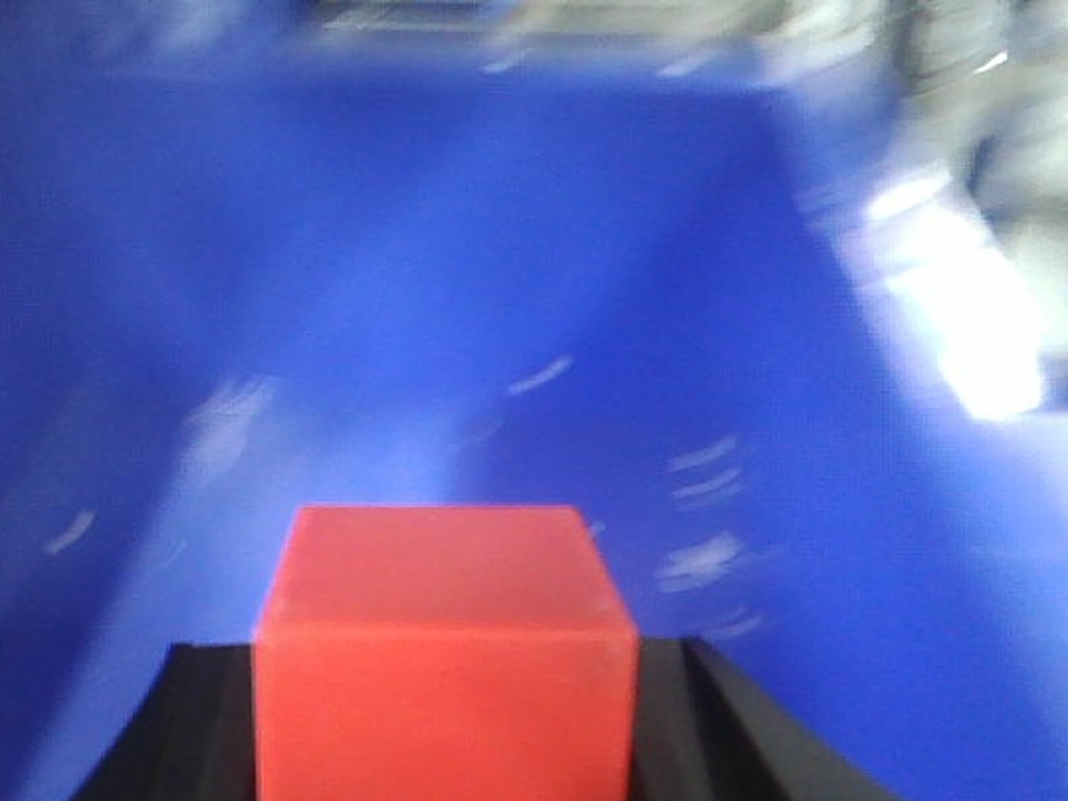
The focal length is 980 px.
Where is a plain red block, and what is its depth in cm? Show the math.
Pixel: (438, 716)
Opposite edges: (256, 726), (633, 726)
Size in pixels = 633 - 256 = 377 px
Actual size ~ 3.3 cm
Depth = focal length * actual size / size in pixels = 980 * 3.3 / 377 = 8.6 cm
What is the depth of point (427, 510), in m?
0.119
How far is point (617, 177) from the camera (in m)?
0.388
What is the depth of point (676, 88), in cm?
36.5
